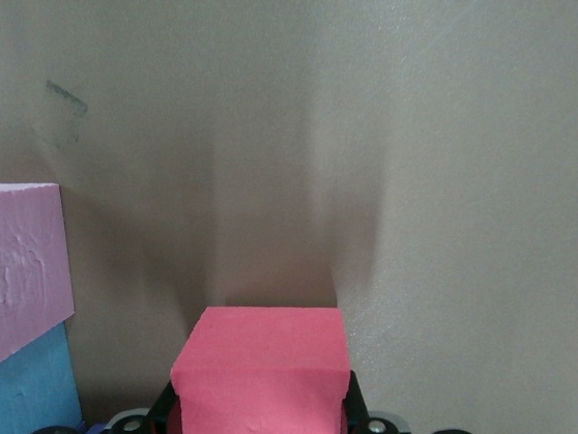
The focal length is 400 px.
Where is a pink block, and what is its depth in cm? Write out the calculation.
Position in the image: (13, 294)
Edge pixels: (14, 184), (14, 351)
Size in the image = 351 - 184 = 167 px
True size ≈ 6.5 cm
Depth = focal length · true size / size in the image = 400 · 6.5 / 167 = 15.6 cm
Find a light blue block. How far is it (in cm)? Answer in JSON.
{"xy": [28, 394], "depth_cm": 16.9}
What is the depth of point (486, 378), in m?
0.195
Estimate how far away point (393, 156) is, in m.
0.173
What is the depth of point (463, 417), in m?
0.200
